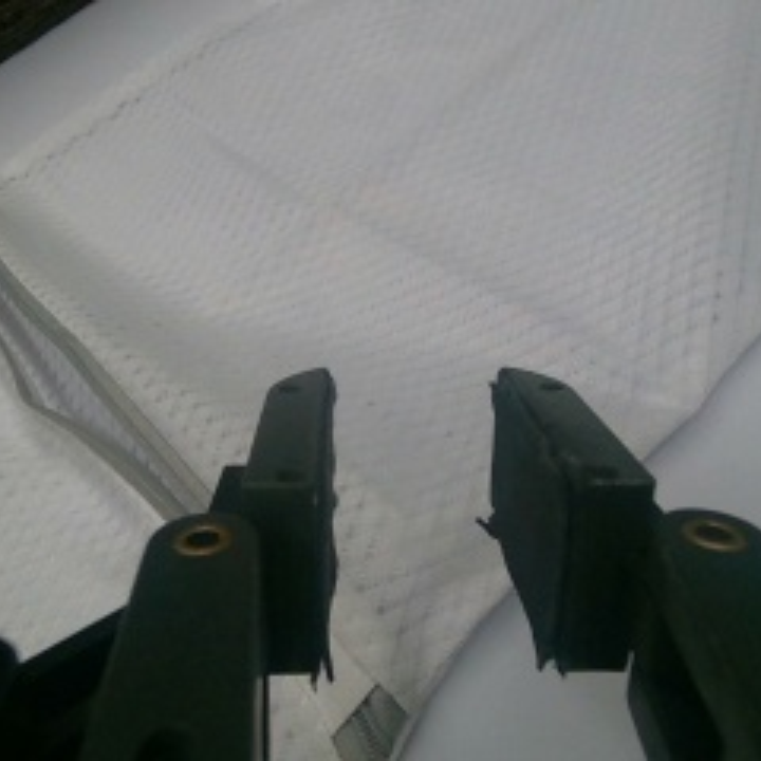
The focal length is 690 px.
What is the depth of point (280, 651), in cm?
7.8
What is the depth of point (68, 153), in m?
0.305
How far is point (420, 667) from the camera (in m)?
0.161
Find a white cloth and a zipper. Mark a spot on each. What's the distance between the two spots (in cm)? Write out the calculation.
White cloth: pixel (407, 195), depth ≈ 24.5 cm
Zipper: pixel (71, 391), depth ≈ 22.9 cm
Difference in the image plane ≈ 13.3 cm
Depth difference = 24.5 - 22.9 = 1.6 cm
Distance = sqrt(difference in the image plane^2 + depth difference^2) = sqrt(13.3^2 + 1.6^2) = 13.4 cm
